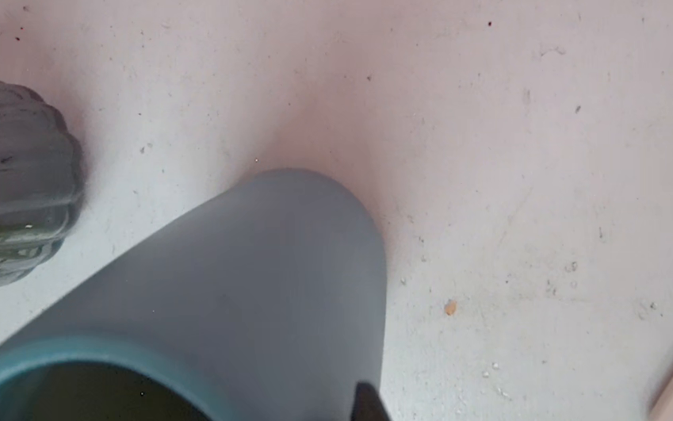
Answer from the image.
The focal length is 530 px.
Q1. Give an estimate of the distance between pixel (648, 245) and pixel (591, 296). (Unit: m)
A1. 0.037 meters.

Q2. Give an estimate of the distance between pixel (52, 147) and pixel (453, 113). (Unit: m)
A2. 0.211 meters.

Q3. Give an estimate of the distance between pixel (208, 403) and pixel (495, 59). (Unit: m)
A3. 0.249 meters.

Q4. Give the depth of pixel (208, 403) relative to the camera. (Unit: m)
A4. 0.073 meters.

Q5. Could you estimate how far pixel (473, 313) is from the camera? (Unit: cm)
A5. 29.5 centimeters.

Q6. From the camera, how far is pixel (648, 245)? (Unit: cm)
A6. 28.4 centimeters.

